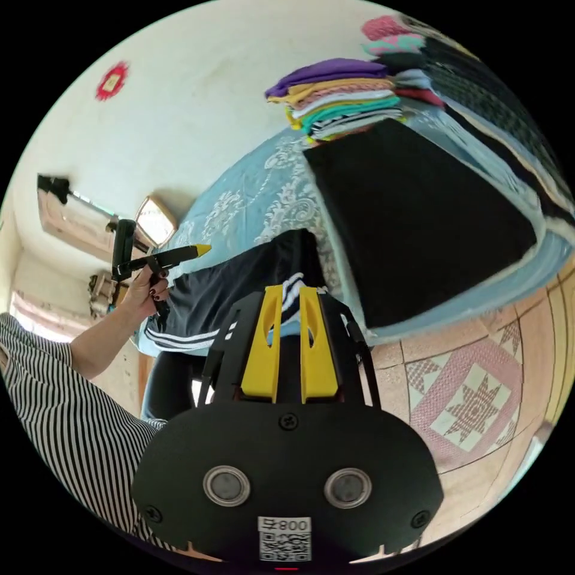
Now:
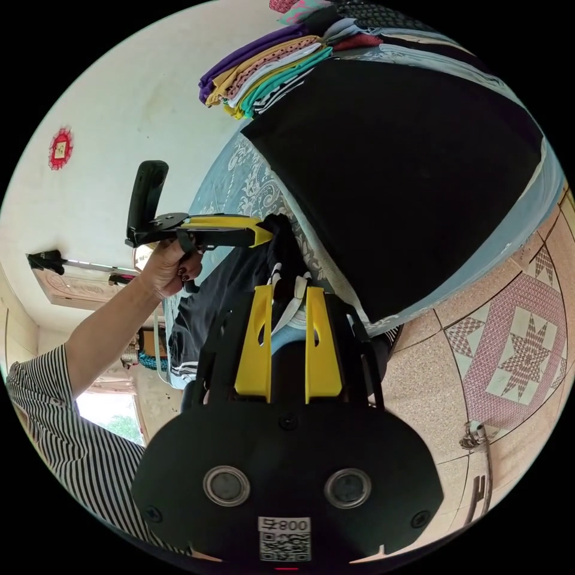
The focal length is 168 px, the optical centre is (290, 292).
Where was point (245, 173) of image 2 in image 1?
[283, 179]
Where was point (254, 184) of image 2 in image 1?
[291, 195]
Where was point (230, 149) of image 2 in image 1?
[271, 148]
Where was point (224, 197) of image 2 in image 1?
[255, 192]
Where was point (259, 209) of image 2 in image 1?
[291, 220]
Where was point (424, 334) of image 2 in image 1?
[388, 363]
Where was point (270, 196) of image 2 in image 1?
[304, 212]
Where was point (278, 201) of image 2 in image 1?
[311, 220]
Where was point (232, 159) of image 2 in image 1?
[270, 158]
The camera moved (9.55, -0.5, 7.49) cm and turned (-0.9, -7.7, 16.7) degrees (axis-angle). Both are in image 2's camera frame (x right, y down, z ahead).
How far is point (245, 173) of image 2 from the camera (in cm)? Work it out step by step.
Match in image 1: (283, 179)
Lens distortion: too large to triangulate
Depth ≈ 58.3 cm
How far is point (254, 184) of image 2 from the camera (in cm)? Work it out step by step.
Match in image 1: (291, 195)
Lens distortion: too large to triangulate
Depth ≈ 51.0 cm
